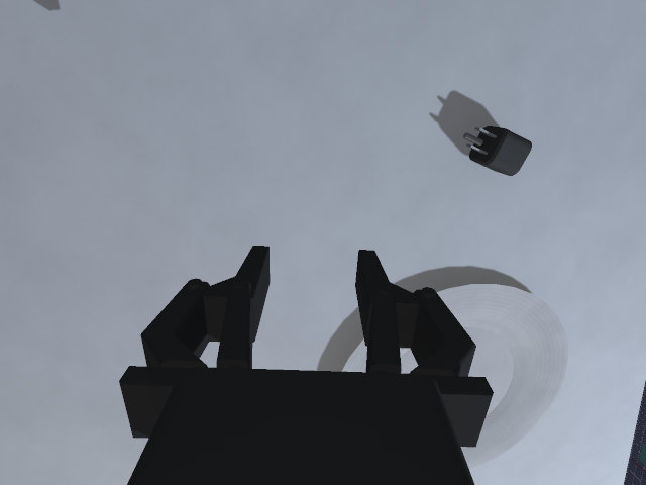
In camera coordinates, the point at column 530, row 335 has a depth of 15 inches.
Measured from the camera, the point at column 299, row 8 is 9 inches away.
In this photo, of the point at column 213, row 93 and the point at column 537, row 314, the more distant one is the point at column 537, row 314.
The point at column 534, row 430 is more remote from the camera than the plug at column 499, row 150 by 7 inches.
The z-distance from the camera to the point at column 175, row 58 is 9 inches.
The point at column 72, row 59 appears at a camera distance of 9 inches.
